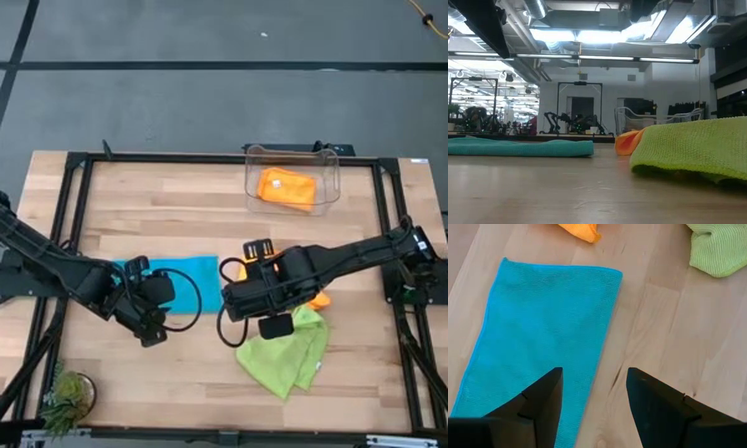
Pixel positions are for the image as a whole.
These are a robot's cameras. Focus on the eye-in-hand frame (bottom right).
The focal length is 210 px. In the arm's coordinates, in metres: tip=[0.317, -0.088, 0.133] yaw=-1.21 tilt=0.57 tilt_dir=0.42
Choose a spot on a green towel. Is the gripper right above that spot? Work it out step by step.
Green towel: at (731, 247)
Going straight down, the gripper lands at: (590, 386)
Error right in the image ≈ 0.155 m
Error up in the image ≈ 0.146 m
Image right, in the arm's axes = (cos(yaw), sin(yaw)) = (cos(-1.21), sin(-1.21)) = (0.353, -0.936)
Image up, in the arm's axes = (-sin(yaw), cos(yaw)) = (0.936, 0.353)
Move = error right × image right + error up × image up = 0.155 × (0.353, -0.936) + 0.146 × (0.936, 0.353) = (0.191, -0.094) m
Target = tip + move = (0.317, -0.088) + (0.191, -0.094) = (0.508, -0.182) m
Distance to move = √(0.191² + (-0.094)²) = 0.213 m
Lined up (within 0.02 m)? 0.213 ≥ 0.02, so no
